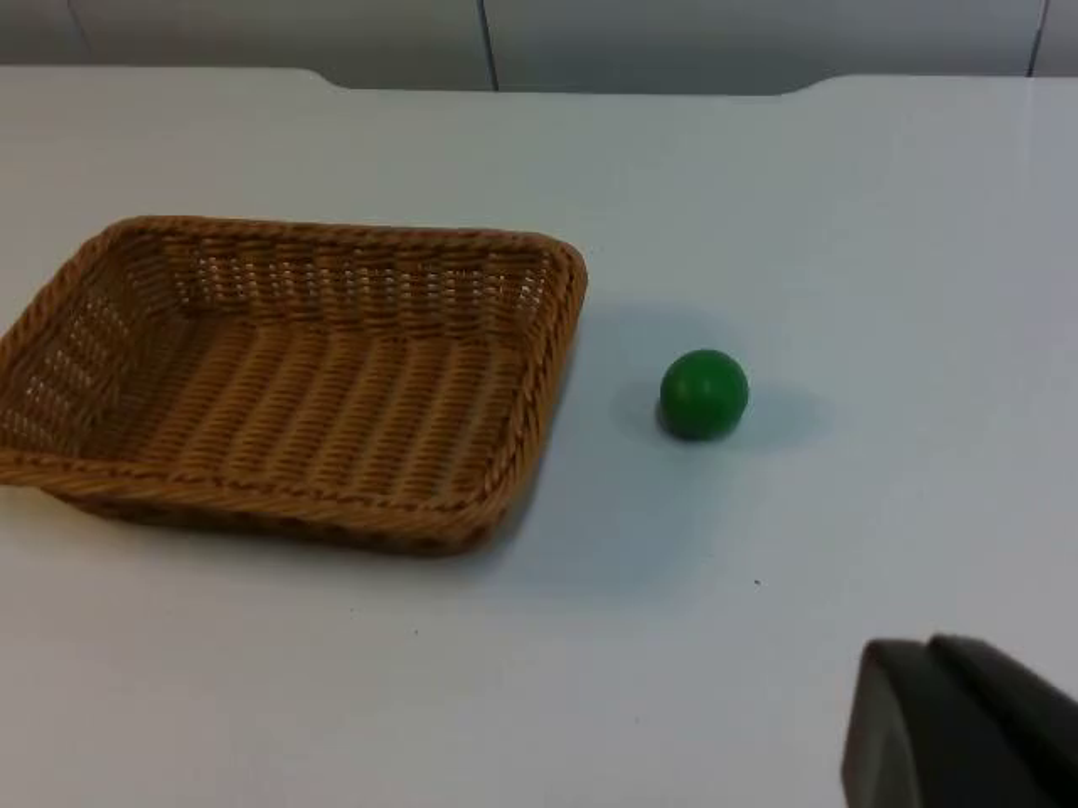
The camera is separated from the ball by 49.5 centimetres.
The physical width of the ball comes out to 4.3 centimetres.
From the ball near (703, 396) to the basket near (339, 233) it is 22.7 centimetres.
